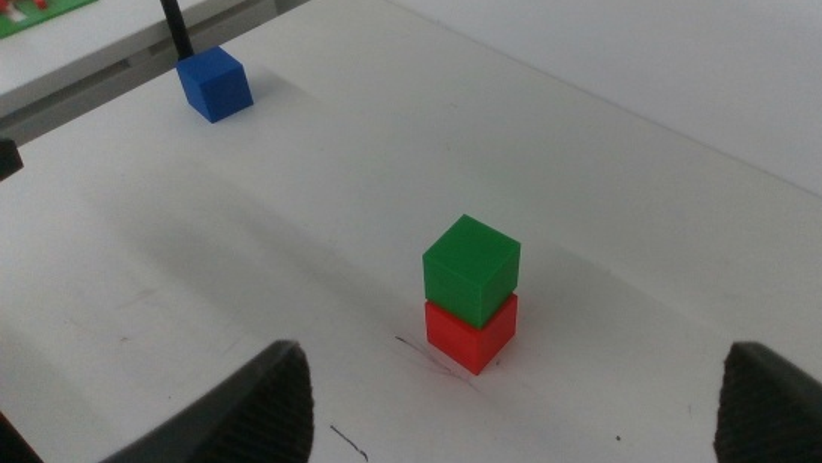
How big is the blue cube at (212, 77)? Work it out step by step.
Actual size ≈ 6.8 cm
Endpoints: (203, 53), (227, 115)
Size in pixels = √((227 - 203)² + (115 - 53)²) = 66 px
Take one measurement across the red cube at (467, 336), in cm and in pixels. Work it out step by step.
Actual size ≈ 6.6 cm
Endpoints: (429, 340), (515, 332)
Size in pixels = √((515 - 429)² + (340 - 332)²) = 86 px
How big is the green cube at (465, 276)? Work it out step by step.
Actual size ≈ 6.7 cm
Endpoints: (445, 310), (494, 231)
Size in pixels = √((494 - 445)² + (310 - 231)²) = 93 px
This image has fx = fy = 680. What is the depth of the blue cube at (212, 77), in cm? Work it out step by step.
Distance from the camera = focal length · actual size / size in pixels = 680 · 6.8 / 66 = 70.1 cm
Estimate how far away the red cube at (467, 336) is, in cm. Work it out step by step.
Distance from the camera = focal length · actual size / size in pixels = 680 · 6.6 / 86 = 52.2 cm
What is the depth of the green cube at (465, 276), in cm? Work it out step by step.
Distance from the camera = focal length · actual size / size in pixels = 680 · 6.7 / 93 = 49.0 cm
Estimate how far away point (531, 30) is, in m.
0.782
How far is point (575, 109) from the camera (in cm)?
75.1
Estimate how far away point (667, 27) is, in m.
0.668
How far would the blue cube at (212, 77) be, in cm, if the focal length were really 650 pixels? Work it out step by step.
Distance from the camera = focal length · actual size / size in pixels = 650 · 6.8 / 66 = 67.0 cm
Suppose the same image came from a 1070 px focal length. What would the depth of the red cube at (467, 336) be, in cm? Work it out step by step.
Distance from the camera = focal length · actual size / size in pixels = 1070 · 6.6 / 86 = 82.1 cm
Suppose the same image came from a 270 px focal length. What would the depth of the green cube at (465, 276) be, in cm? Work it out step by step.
Distance from the camera = focal length · actual size / size in pixels = 270 · 6.7 / 93 = 19.5 cm
